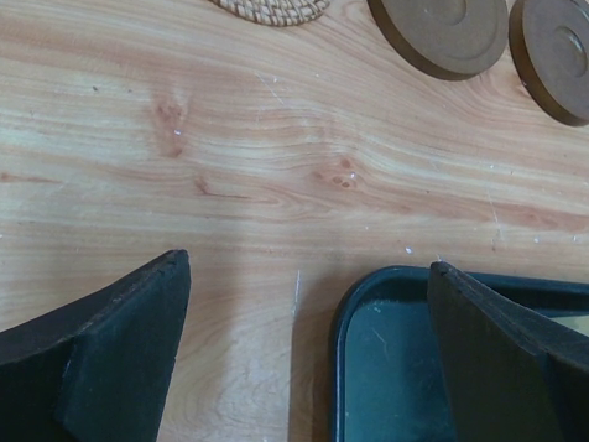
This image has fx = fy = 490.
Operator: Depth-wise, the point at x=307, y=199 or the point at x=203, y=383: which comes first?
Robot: the point at x=203, y=383
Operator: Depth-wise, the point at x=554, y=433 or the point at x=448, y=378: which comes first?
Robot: the point at x=554, y=433
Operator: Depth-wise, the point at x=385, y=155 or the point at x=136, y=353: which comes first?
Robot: the point at x=136, y=353
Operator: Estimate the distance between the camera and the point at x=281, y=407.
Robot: approximately 217 mm
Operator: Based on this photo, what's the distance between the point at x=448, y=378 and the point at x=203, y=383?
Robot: approximately 114 mm
